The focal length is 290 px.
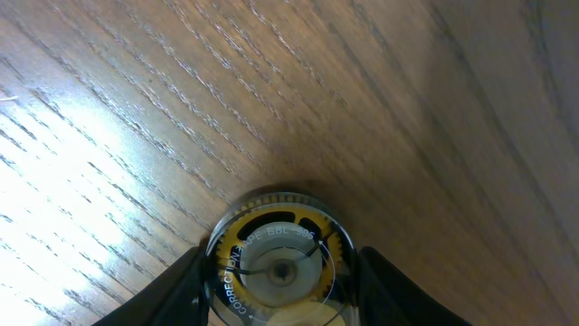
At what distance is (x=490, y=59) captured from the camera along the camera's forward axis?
0.098 meters

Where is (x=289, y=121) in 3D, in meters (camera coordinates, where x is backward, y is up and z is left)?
(-0.095, 0.013, -0.001)

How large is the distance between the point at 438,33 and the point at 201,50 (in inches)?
2.97

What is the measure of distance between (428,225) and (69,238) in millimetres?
124

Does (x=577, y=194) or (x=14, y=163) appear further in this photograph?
(x=577, y=194)

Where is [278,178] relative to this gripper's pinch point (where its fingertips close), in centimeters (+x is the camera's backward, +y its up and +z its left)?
(-0.3, 2.9, 0.3)

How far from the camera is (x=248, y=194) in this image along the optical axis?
98 millimetres

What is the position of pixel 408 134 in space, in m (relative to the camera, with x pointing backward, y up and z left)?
(-0.100, 0.009, -0.042)

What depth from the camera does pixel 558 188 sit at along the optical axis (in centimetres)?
11.2

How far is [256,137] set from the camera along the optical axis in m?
0.094

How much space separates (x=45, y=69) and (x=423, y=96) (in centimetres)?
11.6

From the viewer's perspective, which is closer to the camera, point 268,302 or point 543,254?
point 268,302

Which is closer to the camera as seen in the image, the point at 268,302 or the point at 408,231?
the point at 268,302

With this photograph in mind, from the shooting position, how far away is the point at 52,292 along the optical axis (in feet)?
0.318

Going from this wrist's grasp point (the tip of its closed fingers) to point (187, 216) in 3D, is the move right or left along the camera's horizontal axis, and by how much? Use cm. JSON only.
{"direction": "left", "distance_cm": 3.3}

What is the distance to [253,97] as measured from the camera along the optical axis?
9.2 cm

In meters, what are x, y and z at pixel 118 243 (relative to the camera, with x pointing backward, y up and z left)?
(-0.096, -0.027, 0.056)

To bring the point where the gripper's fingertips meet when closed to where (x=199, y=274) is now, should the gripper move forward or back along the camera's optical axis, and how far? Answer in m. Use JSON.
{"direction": "back", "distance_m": 0.018}

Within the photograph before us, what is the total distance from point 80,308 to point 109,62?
0.270 feet

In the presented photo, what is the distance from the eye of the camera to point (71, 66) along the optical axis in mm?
84

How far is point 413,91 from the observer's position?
0.097m

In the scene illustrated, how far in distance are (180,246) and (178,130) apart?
0.039 meters

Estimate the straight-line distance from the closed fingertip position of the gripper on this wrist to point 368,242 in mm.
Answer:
33

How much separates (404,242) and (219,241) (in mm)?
68

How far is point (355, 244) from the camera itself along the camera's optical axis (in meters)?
0.106
